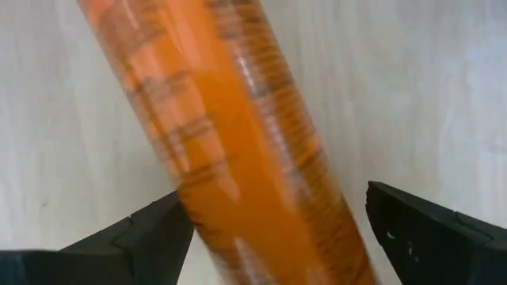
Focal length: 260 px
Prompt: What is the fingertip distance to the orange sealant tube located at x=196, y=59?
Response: 66 millimeters.

